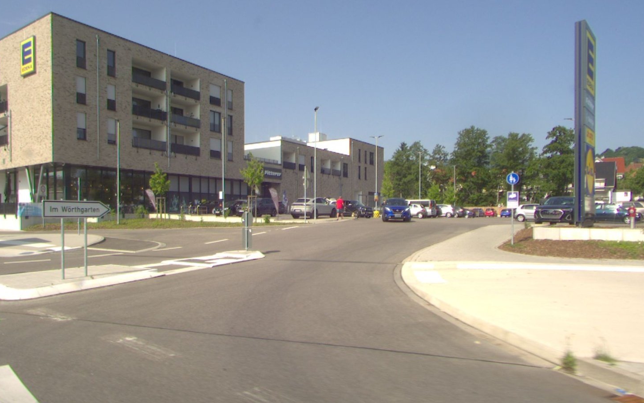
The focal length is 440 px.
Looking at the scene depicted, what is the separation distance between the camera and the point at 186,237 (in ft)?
82.3

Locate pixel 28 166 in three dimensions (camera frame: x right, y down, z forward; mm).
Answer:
(-27196, -3104, 39010)

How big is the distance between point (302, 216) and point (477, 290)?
25620 millimetres

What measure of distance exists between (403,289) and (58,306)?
22.6ft

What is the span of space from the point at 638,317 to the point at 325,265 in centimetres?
839

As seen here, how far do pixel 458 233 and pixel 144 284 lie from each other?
55.4ft

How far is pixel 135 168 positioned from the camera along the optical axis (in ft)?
140

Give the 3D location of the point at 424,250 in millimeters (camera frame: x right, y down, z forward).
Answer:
(3787, 1761, 16439)

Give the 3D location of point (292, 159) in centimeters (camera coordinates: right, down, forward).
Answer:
(-453, -605, 6622)

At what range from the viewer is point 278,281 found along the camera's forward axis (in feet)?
35.0

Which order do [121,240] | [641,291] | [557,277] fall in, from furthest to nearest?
1. [121,240]
2. [557,277]
3. [641,291]

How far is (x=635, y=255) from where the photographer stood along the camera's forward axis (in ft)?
46.4

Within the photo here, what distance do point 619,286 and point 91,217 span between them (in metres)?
11.9

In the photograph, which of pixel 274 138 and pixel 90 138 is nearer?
pixel 90 138

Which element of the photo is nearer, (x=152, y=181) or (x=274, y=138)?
(x=152, y=181)

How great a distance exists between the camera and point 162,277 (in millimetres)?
11463

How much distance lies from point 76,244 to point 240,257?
1080 cm

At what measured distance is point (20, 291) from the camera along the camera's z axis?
8.60 metres

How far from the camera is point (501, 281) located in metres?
10.0

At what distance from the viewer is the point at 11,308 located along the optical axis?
24.9 feet

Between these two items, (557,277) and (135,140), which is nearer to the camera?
(557,277)

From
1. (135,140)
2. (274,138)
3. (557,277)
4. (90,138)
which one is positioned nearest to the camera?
(557,277)

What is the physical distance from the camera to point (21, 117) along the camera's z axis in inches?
1543
